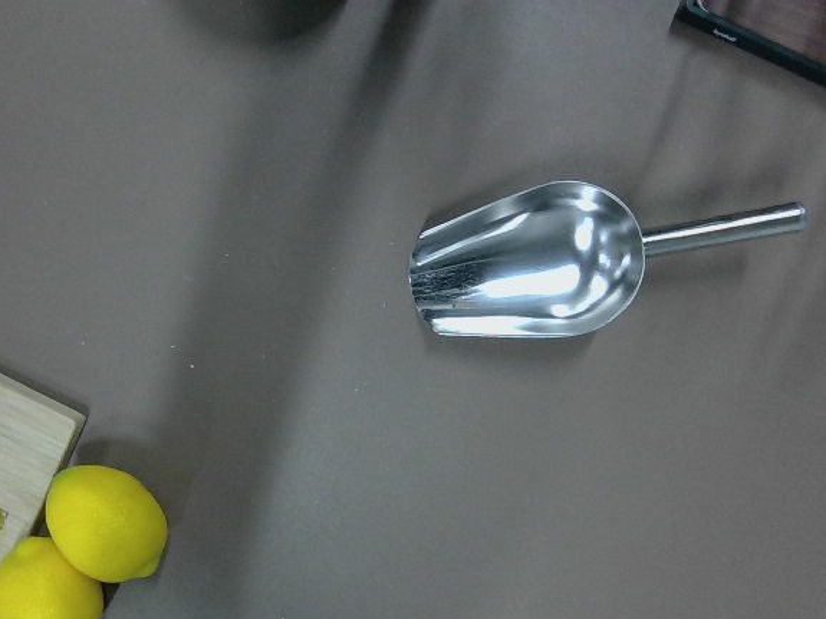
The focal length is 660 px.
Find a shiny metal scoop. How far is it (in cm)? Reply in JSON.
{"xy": [543, 262], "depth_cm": 43.4}
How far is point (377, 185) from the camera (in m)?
0.457
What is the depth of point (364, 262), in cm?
46.3
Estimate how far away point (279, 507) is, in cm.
48.3
